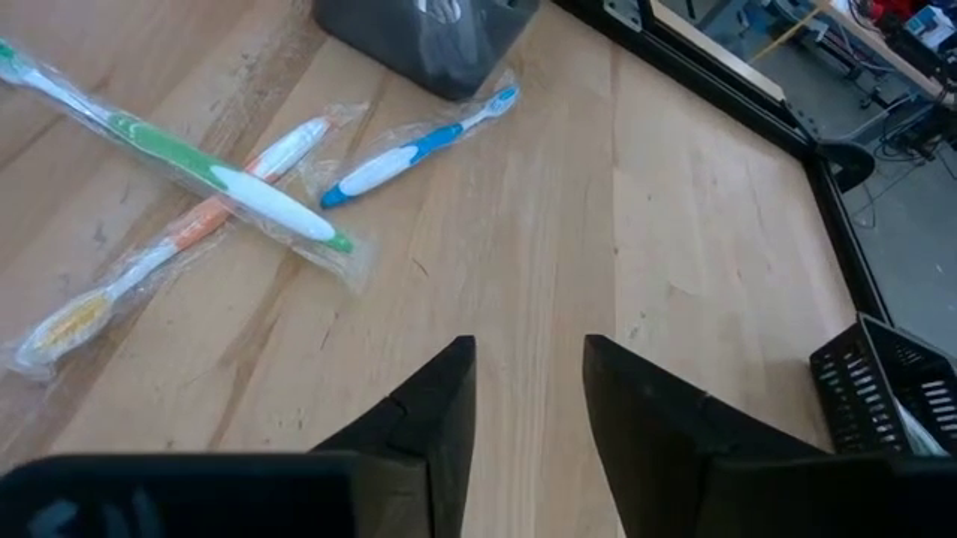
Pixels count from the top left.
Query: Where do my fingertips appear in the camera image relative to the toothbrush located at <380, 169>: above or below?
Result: The fingertips appear below the toothbrush located at <380, 169> in the camera image.
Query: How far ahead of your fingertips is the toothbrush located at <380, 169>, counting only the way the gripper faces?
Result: Still 0.177 m.
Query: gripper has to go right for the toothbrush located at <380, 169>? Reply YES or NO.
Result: NO.
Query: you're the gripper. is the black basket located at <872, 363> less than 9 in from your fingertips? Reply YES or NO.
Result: NO.
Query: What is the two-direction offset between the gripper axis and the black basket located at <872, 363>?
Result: Move the gripper 0.262 m to the right and 0.122 m down.
